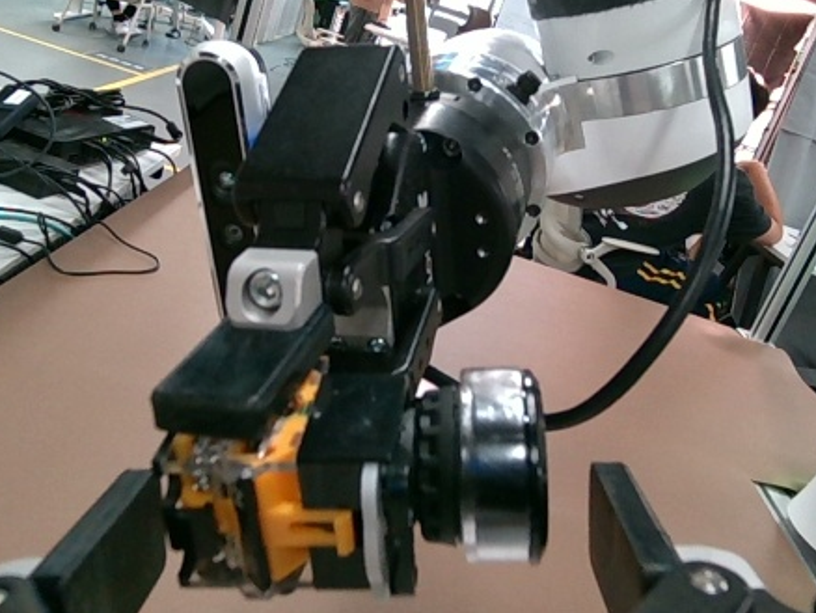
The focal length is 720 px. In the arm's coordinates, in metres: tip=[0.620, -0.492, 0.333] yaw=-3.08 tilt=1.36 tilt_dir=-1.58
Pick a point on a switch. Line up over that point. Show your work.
Switch: at (272, 507)
Where the gripper would land: (381, 480)
Gap right in the picture ~ -0.022 m
Gap up in the picture ~ -0.012 m
Picture right, in the arm's axes = (cos(yaw), sin(yaw)) = (cos(-3.08), sin(-3.08)) = (-0.998, -0.062)
Picture up, in the arm's axes = (-sin(yaw), cos(yaw)) = (0.062, -0.998)
Move = gap right * picture right + gap up * picture up = -0.022 * (-0.998, -0.062) + (-0.012) * (0.062, -0.998) = (0.021, 0.013) m
New position = tip + move = (0.620, -0.492) + (0.021, 0.013) = (0.641, -0.479) m
Length of the move = sqrt(0.021**2 + 0.013**2) = 0.025 m
Lined up already (within 0.02 m)? 0.025 >= 0.02, so no
